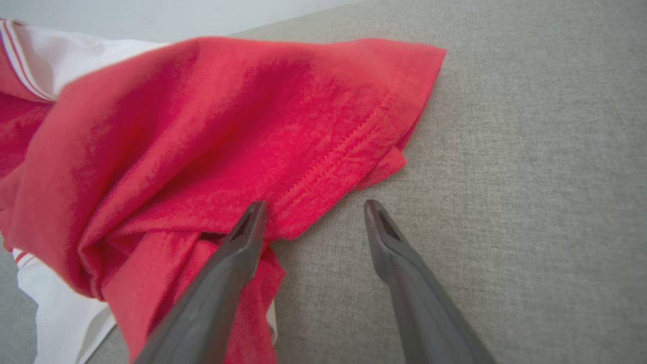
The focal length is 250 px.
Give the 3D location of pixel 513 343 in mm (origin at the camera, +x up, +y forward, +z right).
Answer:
(-51, 76, 61)

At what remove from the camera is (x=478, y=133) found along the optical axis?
0.119 meters

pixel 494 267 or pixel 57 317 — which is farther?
pixel 57 317

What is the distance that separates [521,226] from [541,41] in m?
0.131

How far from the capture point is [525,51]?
0.144 m

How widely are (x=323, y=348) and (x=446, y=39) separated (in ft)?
0.644

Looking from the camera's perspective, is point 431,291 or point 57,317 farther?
point 57,317

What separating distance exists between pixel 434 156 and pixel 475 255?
47 mm

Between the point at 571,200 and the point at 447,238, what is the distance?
50mm

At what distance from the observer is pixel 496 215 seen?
0.097 m

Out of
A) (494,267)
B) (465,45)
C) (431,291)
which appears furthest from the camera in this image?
(465,45)

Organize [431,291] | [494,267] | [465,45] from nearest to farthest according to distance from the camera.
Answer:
1. [431,291]
2. [494,267]
3. [465,45]

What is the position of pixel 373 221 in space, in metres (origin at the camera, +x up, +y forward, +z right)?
(-0.014, 0.089, 0.018)

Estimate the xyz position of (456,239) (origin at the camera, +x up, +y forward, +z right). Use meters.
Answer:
(-0.023, 0.096, 0.052)

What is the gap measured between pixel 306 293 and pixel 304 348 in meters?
0.019

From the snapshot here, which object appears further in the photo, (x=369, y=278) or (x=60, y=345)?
(x=60, y=345)

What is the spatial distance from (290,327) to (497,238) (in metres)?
0.087

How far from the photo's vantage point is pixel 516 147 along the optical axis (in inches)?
4.33

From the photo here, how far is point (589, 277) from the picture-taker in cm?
7.9

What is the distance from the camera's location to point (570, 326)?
7.4cm

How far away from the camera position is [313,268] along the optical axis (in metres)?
0.107

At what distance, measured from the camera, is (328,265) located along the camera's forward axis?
10.5 cm

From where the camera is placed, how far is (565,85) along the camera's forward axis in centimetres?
12.3
